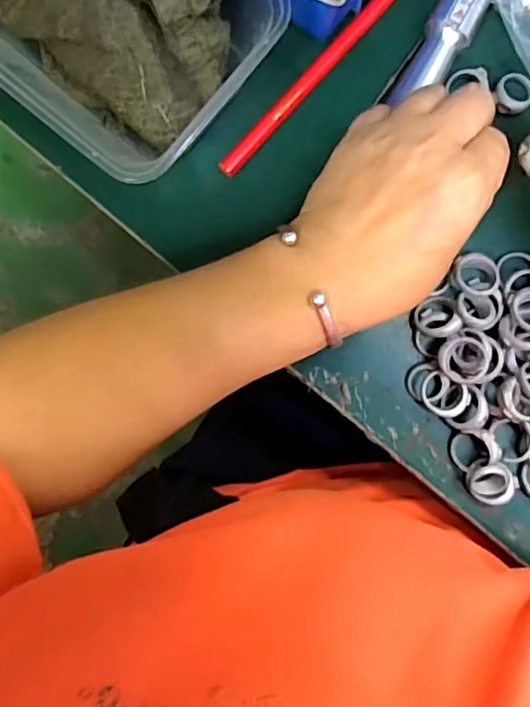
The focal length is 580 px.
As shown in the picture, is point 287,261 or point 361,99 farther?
point 361,99

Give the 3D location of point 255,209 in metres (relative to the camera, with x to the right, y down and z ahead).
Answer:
(-0.005, -0.079, 0.314)

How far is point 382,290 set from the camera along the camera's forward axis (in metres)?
0.238

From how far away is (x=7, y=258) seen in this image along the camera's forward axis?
1.052 meters

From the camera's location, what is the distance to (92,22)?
248mm

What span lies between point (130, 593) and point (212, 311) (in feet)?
0.361

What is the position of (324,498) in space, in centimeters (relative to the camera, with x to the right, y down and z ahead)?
(2.4, 5.6, 22.9)

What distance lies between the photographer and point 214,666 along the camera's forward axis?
15.2 centimetres

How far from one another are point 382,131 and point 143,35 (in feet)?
0.373

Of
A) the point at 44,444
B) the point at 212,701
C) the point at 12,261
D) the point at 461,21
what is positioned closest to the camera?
the point at 212,701

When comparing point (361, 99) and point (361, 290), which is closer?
point (361, 290)

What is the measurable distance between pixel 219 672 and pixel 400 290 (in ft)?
0.505

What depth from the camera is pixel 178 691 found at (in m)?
0.144

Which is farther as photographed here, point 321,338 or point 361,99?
point 361,99

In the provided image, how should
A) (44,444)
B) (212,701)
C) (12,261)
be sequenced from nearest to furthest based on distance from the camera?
(212,701) < (44,444) < (12,261)

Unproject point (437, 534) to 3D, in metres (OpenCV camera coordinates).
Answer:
(0.071, 0.073, 0.237)

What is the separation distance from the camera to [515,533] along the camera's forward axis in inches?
11.97

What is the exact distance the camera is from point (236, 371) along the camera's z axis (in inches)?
9.83

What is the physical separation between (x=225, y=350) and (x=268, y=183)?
0.116m

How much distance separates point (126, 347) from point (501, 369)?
182 mm

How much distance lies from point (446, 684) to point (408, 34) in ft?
0.969

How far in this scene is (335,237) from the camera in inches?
9.20

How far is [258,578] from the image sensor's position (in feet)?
0.586
